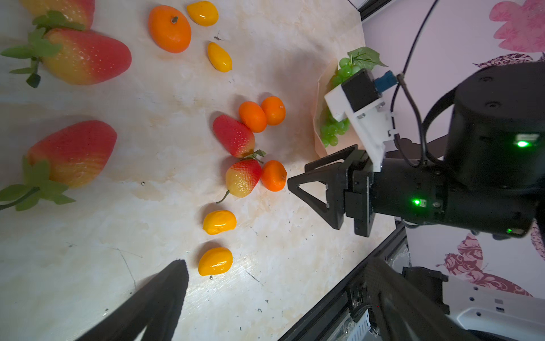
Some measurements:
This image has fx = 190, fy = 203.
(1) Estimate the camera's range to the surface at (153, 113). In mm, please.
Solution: 202 millimeters
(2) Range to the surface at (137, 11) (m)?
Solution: 0.205 meters
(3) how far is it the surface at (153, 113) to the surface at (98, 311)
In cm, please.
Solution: 17.1 centimeters
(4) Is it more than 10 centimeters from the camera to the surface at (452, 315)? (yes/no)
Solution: Yes
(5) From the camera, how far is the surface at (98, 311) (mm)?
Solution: 158 millimeters
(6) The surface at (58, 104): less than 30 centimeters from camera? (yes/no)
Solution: Yes
